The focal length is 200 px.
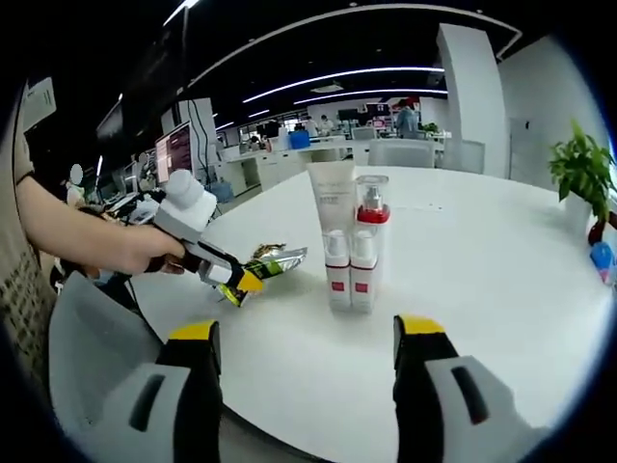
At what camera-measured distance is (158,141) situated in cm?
65.2

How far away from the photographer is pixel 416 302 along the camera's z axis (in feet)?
0.807

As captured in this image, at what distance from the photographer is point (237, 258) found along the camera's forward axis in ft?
1.412

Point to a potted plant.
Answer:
[580,174]

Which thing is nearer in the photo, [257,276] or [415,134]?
[257,276]

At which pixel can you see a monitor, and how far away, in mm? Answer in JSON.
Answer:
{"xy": [179, 149], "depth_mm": 585}

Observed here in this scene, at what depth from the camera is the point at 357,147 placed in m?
2.251

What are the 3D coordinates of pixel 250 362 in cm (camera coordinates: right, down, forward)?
(-7.0, 16.2, 20.6)

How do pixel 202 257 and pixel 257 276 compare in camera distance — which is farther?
pixel 257 276

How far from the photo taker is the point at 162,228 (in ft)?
0.639

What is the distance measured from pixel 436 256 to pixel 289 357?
12.00 inches

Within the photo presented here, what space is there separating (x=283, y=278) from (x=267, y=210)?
0.369 meters

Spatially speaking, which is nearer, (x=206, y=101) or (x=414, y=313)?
(x=414, y=313)

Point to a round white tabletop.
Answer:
(500, 289)

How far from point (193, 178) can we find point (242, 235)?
1.097ft

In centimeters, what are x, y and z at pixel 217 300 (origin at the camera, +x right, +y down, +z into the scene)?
(-15.5, 12.1, 31.6)

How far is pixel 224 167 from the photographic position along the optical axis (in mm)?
3467

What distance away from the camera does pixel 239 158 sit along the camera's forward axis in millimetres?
3250

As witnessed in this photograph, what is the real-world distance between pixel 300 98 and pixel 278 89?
90.9 centimetres

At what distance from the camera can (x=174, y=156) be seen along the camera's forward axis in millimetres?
613
